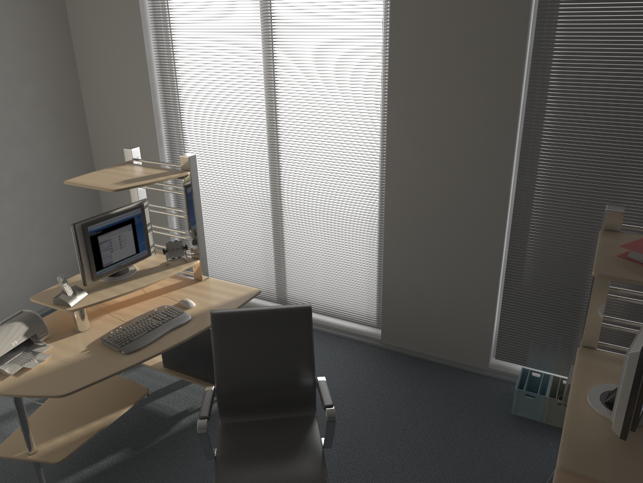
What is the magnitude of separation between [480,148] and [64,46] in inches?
136

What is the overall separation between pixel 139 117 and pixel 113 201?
3.02 feet

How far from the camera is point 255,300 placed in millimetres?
4806

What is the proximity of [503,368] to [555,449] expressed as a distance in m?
0.72

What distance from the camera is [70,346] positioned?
2.96 m

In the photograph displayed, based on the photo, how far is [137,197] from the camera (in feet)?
12.0

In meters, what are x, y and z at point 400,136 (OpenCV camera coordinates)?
(0.51, -0.67, 3.57)

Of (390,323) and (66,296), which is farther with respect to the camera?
(390,323)

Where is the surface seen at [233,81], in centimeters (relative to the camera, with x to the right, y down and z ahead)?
(-65, -118, 409)

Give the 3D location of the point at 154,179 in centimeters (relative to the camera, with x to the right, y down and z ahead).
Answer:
(-96, -36, 322)

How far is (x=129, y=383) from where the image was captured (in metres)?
3.40

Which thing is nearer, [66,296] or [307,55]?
[66,296]

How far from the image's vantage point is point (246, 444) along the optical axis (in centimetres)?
256

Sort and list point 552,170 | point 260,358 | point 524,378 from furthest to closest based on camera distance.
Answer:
point 524,378
point 552,170
point 260,358

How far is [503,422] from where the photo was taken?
135 inches

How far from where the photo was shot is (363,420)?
11.4ft

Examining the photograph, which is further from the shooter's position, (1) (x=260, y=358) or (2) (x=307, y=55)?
(2) (x=307, y=55)

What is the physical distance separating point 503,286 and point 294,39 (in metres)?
2.22

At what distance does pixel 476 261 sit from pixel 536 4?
5.08 ft

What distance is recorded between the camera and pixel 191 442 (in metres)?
3.32

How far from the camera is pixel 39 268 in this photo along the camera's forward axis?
15.4 ft

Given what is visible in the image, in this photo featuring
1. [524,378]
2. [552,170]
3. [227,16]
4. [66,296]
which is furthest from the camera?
[227,16]

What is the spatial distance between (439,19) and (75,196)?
11.2 ft
